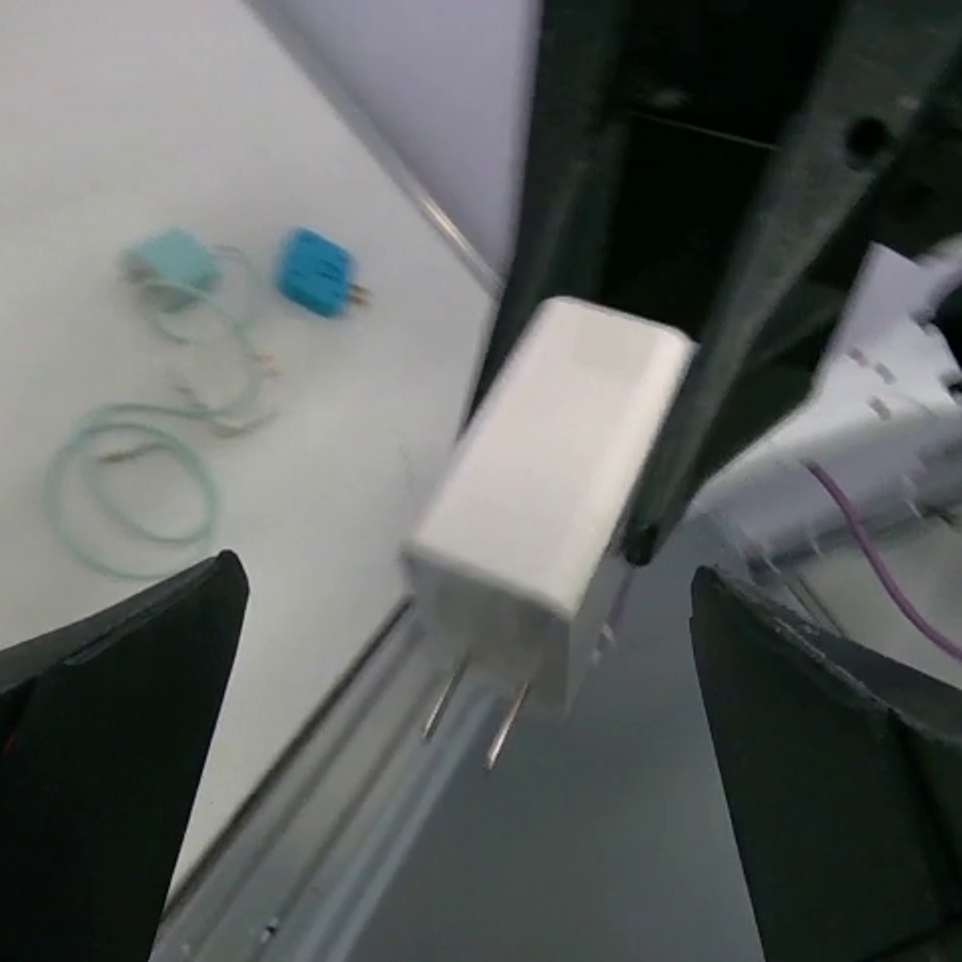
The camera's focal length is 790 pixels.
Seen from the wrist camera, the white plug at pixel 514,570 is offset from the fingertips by 9 millimetres right.
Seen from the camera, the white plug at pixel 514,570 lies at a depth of 114 millimetres.
